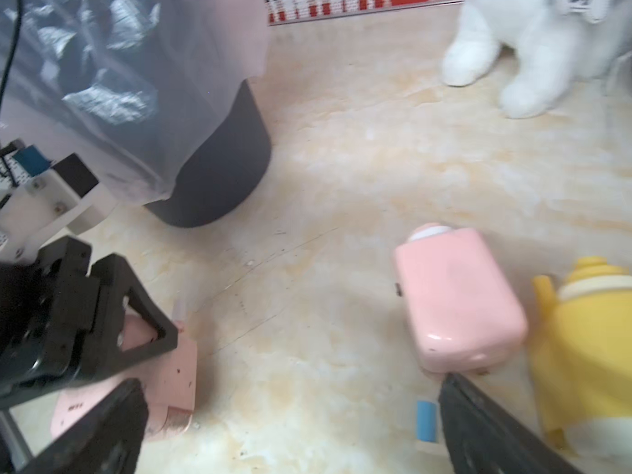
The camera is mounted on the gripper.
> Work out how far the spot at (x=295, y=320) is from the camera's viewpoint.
28.0 cm
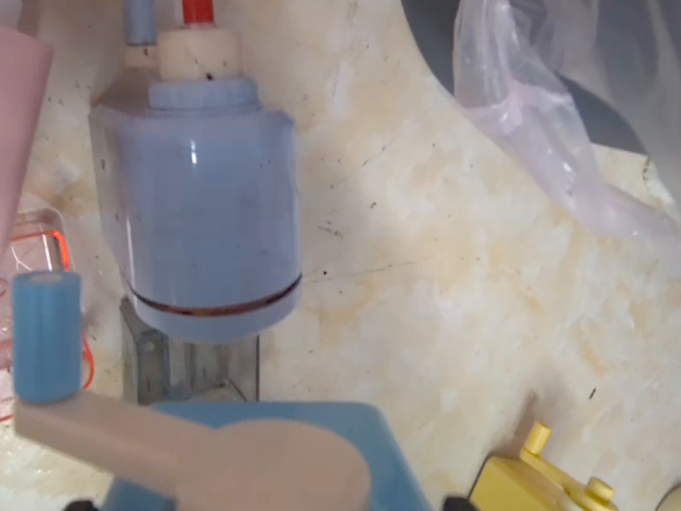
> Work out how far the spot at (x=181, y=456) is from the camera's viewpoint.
7.1 cm
